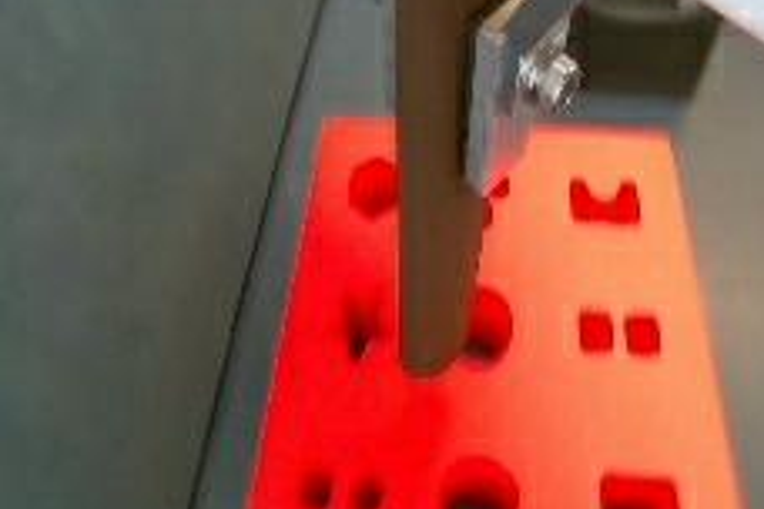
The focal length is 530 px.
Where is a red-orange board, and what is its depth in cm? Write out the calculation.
Location: (571, 480)
Endpoints: (277, 382), (719, 396)
Span in pixels = √((719 - 277)² + (396 - 382)²) = 442 px
Real span ≈ 22.6 cm
Depth = focal length · real span / span in pixels = 530 · 22.6 / 442 = 27.1 cm
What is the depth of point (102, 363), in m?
0.275
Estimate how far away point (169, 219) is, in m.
0.324
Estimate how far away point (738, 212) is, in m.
0.372
